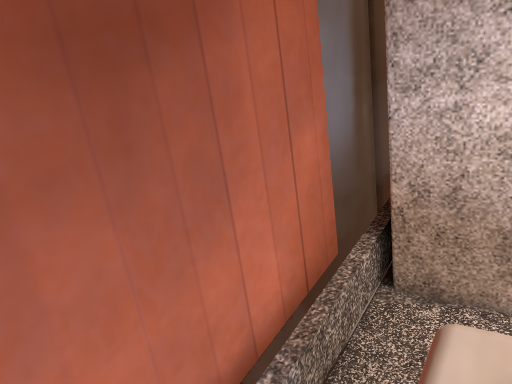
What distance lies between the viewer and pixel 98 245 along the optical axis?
0.564 meters

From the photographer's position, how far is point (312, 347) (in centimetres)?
85.3

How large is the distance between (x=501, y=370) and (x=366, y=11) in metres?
1.698

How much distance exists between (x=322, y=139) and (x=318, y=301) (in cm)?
38.5

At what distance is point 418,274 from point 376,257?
0.350ft

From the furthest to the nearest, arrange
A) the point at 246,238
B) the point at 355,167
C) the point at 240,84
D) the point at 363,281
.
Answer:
the point at 355,167 → the point at 363,281 → the point at 246,238 → the point at 240,84

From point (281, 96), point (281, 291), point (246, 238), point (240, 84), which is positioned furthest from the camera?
point (281, 291)

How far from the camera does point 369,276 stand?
111.4 centimetres

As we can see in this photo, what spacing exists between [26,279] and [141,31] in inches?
13.02

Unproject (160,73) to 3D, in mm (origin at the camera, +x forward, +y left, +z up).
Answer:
(627, 130, 161)

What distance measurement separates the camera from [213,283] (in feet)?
2.542

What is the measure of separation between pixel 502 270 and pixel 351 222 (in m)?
0.904

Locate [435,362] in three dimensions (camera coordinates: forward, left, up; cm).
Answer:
(38.0, -14.8, -14.1)

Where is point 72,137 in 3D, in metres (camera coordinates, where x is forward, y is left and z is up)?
(0.519, 0.207, 0.061)

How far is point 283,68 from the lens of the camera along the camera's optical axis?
911 millimetres

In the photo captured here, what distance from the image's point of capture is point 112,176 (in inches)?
22.54

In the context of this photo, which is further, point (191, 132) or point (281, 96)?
point (281, 96)

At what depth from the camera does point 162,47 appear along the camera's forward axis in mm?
626

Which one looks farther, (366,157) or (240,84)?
(366,157)

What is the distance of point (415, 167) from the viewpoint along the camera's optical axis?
99.4 centimetres

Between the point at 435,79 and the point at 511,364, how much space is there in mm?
663

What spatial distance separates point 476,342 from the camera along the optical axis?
15.40 inches

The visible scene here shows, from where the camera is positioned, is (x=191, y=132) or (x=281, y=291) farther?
(x=281, y=291)
